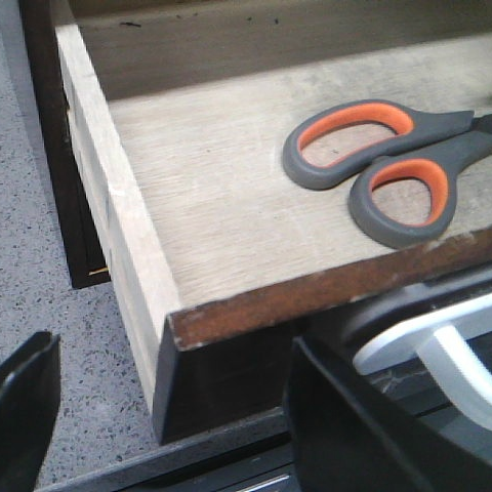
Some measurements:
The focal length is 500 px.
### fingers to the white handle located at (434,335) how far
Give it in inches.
Estimated at 2.9in.

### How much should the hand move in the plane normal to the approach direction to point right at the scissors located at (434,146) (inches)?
You'd move 5.0in to the right and 0.9in up.

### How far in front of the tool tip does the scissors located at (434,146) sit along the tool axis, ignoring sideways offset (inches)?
The scissors located at (434,146): 5.7in.

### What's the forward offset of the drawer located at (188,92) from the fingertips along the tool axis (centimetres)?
About 18.2cm, forward only.

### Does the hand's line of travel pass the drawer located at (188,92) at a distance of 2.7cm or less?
nope

